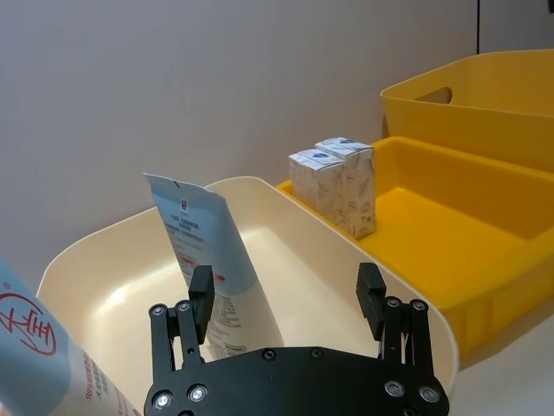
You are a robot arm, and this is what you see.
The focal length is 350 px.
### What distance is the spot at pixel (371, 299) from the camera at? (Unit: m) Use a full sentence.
The camera sees the spot at pixel (371, 299) at a depth of 0.161 m.

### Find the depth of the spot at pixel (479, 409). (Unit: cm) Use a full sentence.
The spot at pixel (479, 409) sits 21.4 cm from the camera.

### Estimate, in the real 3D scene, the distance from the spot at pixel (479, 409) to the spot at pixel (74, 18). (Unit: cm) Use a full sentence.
The Euclidean distance from the spot at pixel (479, 409) to the spot at pixel (74, 18) measures 45.1 cm.

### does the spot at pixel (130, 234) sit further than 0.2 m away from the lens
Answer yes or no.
yes

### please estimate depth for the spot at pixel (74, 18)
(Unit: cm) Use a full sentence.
Looking through the camera, the spot at pixel (74, 18) is about 32.5 cm away.

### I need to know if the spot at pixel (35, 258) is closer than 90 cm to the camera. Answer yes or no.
yes

